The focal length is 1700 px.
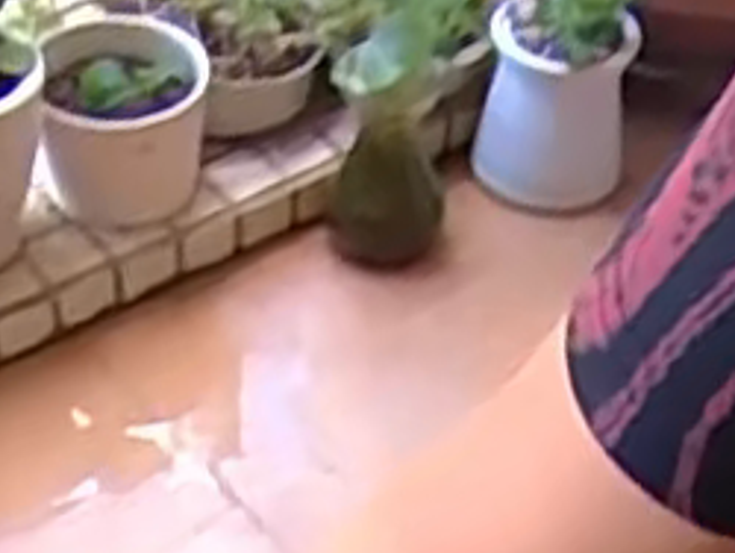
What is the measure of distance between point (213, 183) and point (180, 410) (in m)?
0.165

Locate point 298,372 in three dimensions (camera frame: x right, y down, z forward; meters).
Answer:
(-0.048, 0.067, 1.182)

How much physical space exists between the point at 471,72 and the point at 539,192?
0.102 metres

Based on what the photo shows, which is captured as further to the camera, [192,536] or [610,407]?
[192,536]

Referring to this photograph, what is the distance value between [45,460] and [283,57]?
0.335 metres

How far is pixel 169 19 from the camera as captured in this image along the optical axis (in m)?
1.222

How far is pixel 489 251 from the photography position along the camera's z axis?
1244mm

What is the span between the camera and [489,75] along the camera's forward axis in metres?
1.274

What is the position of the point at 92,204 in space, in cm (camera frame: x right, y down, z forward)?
(-18.7, -4.9, 116.3)

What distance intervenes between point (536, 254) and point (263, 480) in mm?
296

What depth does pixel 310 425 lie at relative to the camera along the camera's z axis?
1.159 m

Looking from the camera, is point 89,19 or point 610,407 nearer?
point 610,407

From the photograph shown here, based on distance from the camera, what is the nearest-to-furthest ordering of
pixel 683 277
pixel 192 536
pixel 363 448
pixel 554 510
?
1. pixel 683 277
2. pixel 554 510
3. pixel 192 536
4. pixel 363 448

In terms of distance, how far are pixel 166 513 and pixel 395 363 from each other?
0.766 ft

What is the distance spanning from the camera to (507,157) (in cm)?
131.2

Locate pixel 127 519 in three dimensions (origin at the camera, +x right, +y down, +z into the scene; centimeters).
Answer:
(-14.7, 14.9, 103.2)

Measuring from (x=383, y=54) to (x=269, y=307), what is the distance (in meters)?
0.264

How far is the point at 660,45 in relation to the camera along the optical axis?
1.279 metres

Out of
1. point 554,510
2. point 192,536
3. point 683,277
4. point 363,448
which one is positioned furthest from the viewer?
point 363,448

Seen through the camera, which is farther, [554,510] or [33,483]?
[33,483]

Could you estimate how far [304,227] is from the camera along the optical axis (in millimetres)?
1244

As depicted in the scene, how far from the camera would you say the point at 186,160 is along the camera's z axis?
1199mm

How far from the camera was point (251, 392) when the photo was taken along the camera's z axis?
3.819ft
